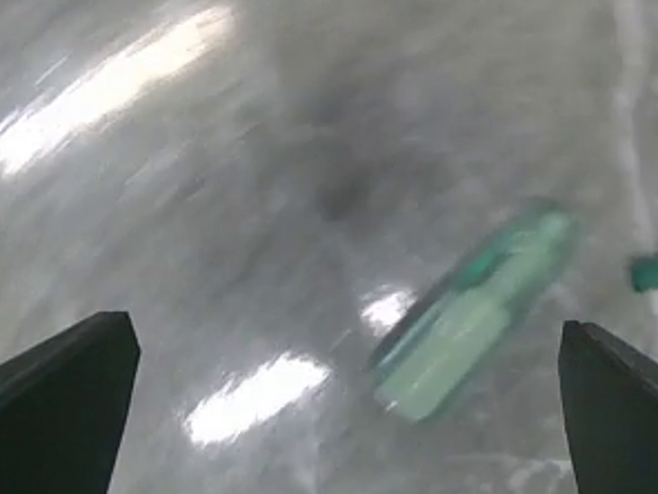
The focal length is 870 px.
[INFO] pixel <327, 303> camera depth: 29.4 cm
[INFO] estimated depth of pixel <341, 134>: 28.5 cm
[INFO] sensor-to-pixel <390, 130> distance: 28.6 cm
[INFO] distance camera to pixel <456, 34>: 28.3 cm
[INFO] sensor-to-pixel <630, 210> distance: 29.7 cm
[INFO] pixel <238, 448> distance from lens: 30.0 cm
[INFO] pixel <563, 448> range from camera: 31.0 cm
